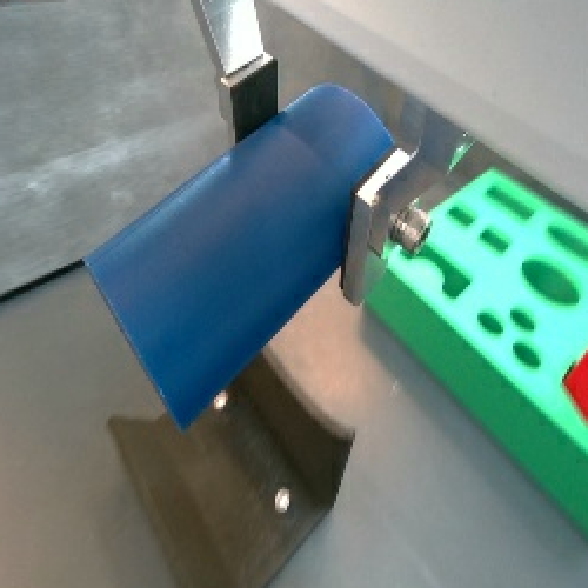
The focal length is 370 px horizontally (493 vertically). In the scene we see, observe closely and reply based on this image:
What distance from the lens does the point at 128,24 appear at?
40.8cm

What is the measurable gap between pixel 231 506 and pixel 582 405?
0.255 m

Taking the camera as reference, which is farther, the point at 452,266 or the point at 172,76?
the point at 172,76

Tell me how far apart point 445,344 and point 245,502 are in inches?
7.50

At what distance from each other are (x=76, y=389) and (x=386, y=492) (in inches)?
9.84

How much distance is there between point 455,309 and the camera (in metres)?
0.314

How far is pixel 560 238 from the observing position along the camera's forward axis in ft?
1.348

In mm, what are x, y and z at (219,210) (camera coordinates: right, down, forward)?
(-24, -20, 116)

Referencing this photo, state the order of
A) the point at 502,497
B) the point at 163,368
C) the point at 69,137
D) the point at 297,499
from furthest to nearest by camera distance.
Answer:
1. the point at 69,137
2. the point at 502,497
3. the point at 297,499
4. the point at 163,368

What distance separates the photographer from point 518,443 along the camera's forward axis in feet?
0.943

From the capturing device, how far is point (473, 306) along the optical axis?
31.9 centimetres

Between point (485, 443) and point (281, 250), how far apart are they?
0.265 meters

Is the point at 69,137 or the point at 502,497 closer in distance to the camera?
the point at 502,497

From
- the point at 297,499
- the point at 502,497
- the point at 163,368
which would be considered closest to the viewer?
the point at 163,368

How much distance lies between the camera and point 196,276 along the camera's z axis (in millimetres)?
108

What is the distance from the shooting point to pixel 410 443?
29.6 centimetres

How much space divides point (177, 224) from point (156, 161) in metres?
0.332

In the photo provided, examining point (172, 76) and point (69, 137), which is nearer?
point (69, 137)

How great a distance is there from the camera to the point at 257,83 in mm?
144

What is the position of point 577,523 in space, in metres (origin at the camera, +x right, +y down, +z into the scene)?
(0.206, 0.126, 0.269)

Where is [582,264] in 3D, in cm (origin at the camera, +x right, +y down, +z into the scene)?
(29.0, -2.2, 37.1)

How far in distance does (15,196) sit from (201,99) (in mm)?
214

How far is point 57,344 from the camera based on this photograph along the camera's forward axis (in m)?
0.312
